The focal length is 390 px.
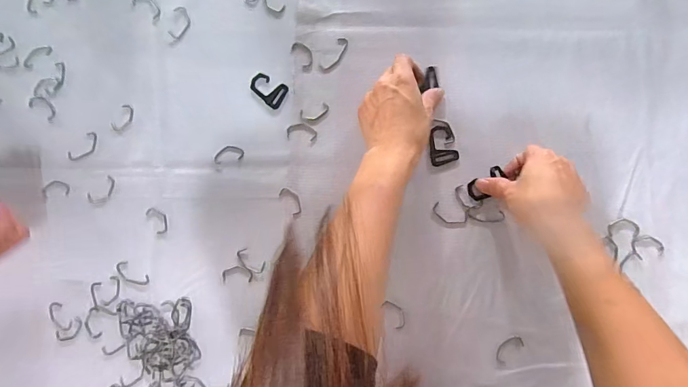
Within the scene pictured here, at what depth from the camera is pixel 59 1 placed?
18.75 inches

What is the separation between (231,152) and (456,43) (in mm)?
278

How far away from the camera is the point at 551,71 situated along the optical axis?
42.7cm

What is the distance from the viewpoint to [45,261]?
452 mm

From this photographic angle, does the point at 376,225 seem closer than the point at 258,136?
Yes

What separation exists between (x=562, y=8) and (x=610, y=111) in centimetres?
12.3

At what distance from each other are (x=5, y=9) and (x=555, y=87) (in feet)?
2.10

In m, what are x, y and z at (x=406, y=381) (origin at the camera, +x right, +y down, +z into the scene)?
(0.067, 0.201, 0.417)

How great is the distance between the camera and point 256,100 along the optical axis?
1.483 ft

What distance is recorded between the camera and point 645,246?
408mm

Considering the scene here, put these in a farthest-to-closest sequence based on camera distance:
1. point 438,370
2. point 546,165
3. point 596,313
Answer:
point 438,370
point 546,165
point 596,313

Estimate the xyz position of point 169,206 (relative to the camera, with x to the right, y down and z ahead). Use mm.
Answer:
(-198, 14, 453)

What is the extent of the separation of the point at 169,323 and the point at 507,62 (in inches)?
18.62

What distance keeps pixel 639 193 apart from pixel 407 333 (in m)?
0.29

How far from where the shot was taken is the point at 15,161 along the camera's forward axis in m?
0.47

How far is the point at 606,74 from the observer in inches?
16.62

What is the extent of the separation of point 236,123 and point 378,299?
279 mm

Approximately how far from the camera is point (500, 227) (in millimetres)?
423

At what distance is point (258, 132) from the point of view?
17.67 inches

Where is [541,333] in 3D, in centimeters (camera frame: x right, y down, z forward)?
(21.1, 14.9, 41.4)

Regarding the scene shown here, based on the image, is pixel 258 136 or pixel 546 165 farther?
pixel 258 136

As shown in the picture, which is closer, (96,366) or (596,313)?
(596,313)

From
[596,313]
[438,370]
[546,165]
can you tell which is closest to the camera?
[596,313]
